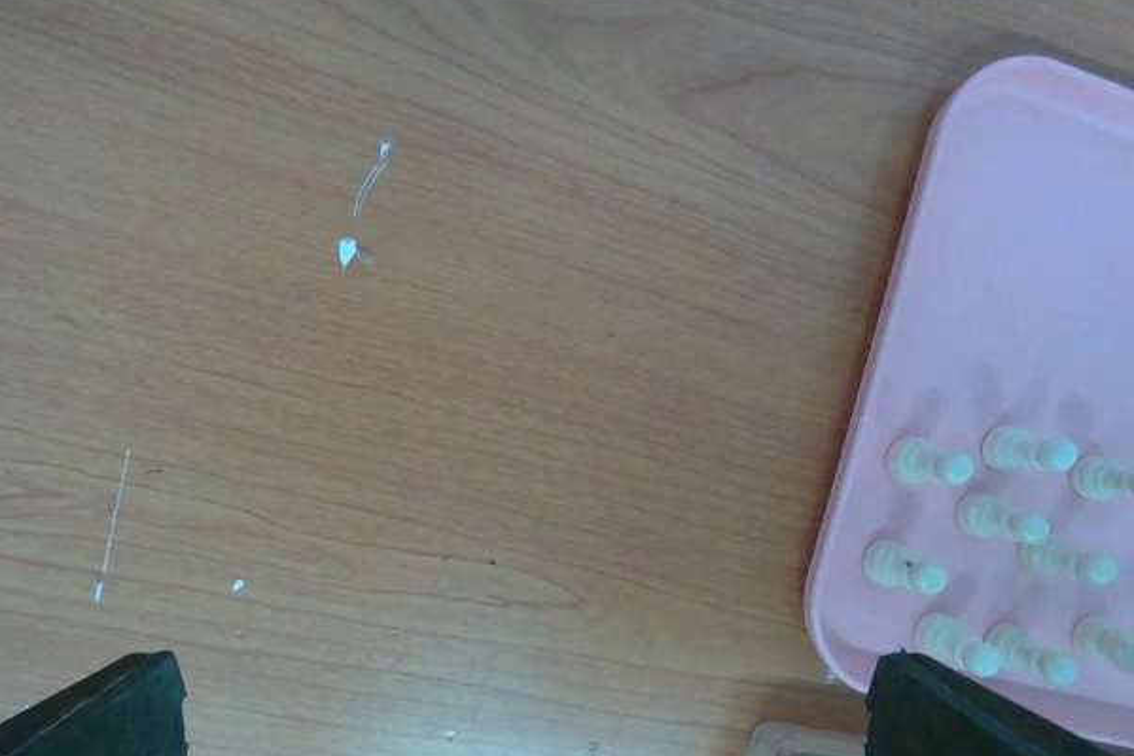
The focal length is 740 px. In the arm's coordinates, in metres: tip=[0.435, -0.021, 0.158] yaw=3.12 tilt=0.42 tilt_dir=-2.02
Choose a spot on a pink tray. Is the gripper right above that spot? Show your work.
Pink tray: pixel (1002, 237)
Going straight down, the gripper lands at: (444, 516)
Error right in the picture ≈ 0.194 m
Error up in the picture ≈ 0.094 m
Picture right, in the arm's axes = (cos(yaw), sin(yaw)) = (cos(3.12), sin(3.12)) = (-1.000, 0.022)
Picture up, in the arm's axes = (-sin(yaw), cos(yaw)) = (-0.022, -1.000)
Move = error right · picture right + error up · picture up = 0.194 · (-1.000, 0.022) + 0.094 · (-0.022, -1.000) = (-0.196, -0.090) m
Goal = tip + move = (0.435, -0.021) + (-0.196, -0.090) = (0.239, -0.111) m
Distance to move = √((-0.196)² + (-0.090)²) = 0.216 m
Lined up (within 0.02 m)? 0.216 ≥ 0.02, so no
